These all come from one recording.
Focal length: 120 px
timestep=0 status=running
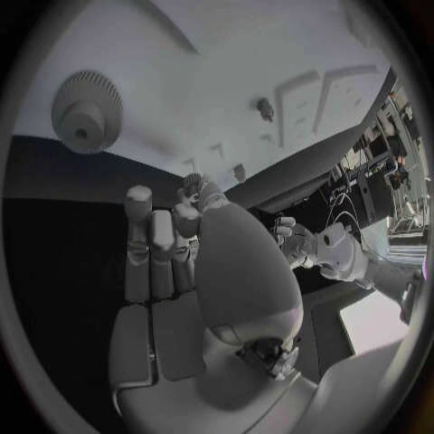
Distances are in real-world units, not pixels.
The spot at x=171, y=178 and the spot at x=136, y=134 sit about 102 millimeters from each other.
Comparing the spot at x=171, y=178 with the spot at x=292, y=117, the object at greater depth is the spot at x=171, y=178.
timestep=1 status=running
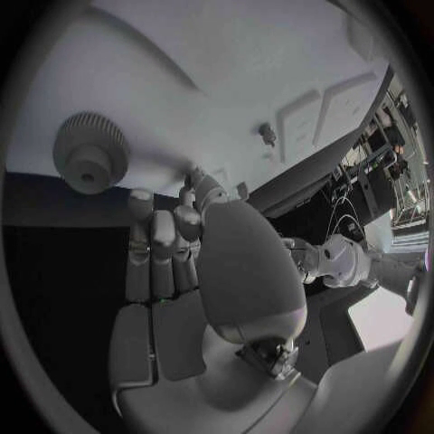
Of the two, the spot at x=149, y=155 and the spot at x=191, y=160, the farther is the spot at x=191, y=160.
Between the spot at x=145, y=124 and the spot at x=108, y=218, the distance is 158 millimeters.
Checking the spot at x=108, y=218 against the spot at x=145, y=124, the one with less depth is the spot at x=145, y=124.
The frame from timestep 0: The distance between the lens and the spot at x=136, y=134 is 92 millimeters.
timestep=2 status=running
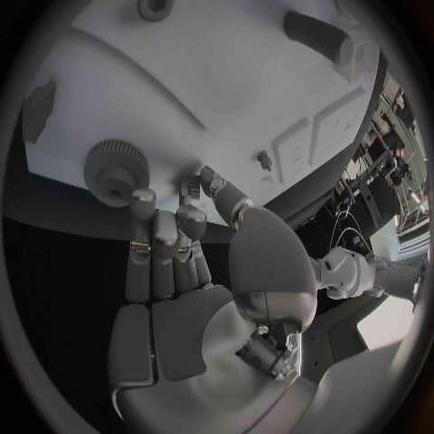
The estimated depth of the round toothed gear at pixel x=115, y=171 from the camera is 73 millimeters.
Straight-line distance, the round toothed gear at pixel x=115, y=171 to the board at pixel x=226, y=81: 92 millimeters.
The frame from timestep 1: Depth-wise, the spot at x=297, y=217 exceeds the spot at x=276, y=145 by 1966 millimeters.
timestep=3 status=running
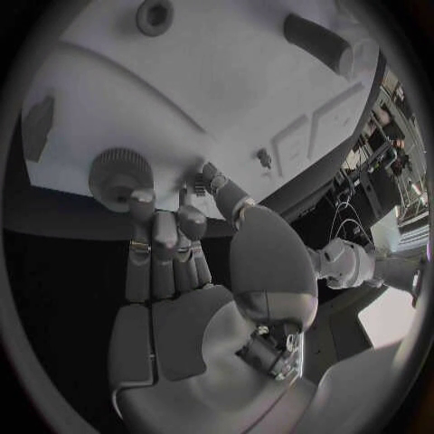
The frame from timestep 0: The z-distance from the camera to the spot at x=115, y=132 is 68 millimeters.
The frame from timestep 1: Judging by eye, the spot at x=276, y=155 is 169 millimeters from the camera.
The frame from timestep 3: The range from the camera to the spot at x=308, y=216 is 1962 millimeters.
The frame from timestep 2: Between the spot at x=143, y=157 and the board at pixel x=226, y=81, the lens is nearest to the board at pixel x=226, y=81.
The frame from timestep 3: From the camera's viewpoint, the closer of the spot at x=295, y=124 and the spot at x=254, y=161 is the spot at x=295, y=124.
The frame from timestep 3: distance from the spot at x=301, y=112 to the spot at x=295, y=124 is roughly 14 millimeters
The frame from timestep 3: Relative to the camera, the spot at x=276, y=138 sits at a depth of 122 millimeters.
